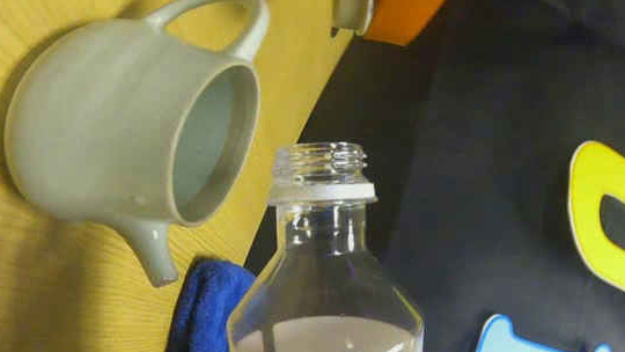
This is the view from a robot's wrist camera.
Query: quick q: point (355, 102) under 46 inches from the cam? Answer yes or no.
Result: Yes
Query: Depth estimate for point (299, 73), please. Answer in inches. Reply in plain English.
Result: Looks like 18.3 inches.
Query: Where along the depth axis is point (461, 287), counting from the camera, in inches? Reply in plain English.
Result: About 17.7 inches from the camera.
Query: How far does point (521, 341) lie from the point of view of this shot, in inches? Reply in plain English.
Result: Somewhere near 16.5 inches.
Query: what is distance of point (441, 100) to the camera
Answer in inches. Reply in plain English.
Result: 22.9 inches, roughly.
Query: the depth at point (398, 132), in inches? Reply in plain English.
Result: 21.9 inches from the camera.
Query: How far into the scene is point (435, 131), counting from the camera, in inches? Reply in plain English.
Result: I'd say 21.9 inches.
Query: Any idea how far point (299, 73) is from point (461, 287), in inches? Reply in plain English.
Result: Looks like 15.3 inches.
